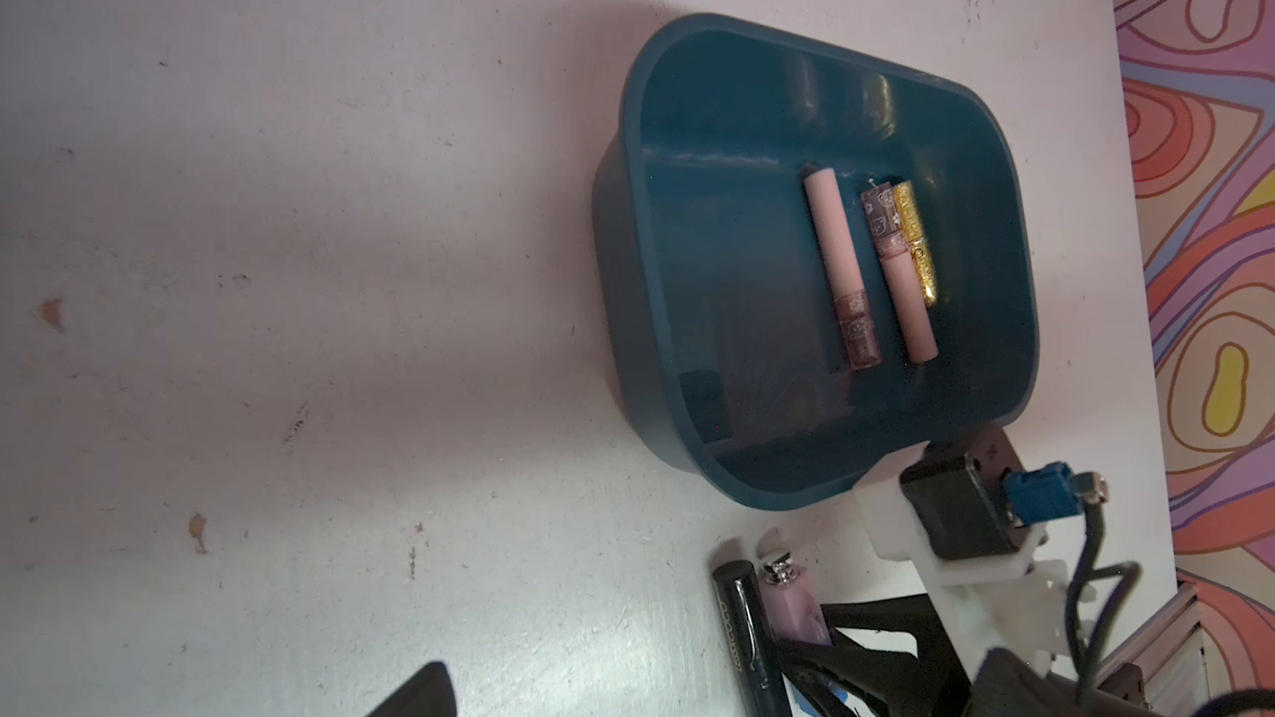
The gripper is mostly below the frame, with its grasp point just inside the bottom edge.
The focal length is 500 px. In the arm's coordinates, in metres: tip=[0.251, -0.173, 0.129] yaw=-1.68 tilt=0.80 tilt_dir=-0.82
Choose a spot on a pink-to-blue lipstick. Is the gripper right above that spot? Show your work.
Pink-to-blue lipstick: pixel (794, 610)
Going straight down, the gripper lands at: (526, 576)
Gap right in the image ≈ 0.119 m
Gap up in the image ≈ -0.024 m
Image right, in the arm's axes = (cos(yaw), sin(yaw)) = (cos(-1.68), sin(-1.68)) = (-0.109, -0.994)
Image up, in the arm's axes = (-sin(yaw), cos(yaw)) = (0.994, -0.109)
Move = gap right × image right + gap up × image up = 0.119 × (-0.109, -0.994) + (-0.024) × (0.994, -0.109) = (-0.037, -0.116) m
New position = tip + move = (0.251, -0.173) + (-0.037, -0.116) = (0.214, -0.289) m
Distance to move = √((-0.037)² + (-0.116)²) = 0.122 m
Lined up (within 0.02 m)? 0.122 ≥ 0.02, so no
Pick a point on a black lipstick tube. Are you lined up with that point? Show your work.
Black lipstick tube: pixel (752, 667)
Going straight down, the gripper lands at: (526, 576)
Gap right in the image ≈ 0.100 m
Gap up in the image ≈ -0.046 m
Image right, in the arm's axes = (cos(yaw), sin(yaw)) = (cos(-1.68), sin(-1.68)) = (-0.109, -0.994)
Image up, in the arm's axes = (-sin(yaw), cos(yaw)) = (0.994, -0.109)
Move = gap right × image right + gap up × image up = 0.100 × (-0.109, -0.994) + (-0.046) × (0.994, -0.109) = (-0.057, -0.094) m
New position = tip + move = (0.251, -0.173) + (-0.057, -0.094) = (0.194, -0.267) m
Distance to move = √((-0.057)² + (-0.094)²) = 0.110 m
Lined up (within 0.02 m)? 0.110 ≥ 0.02, so no
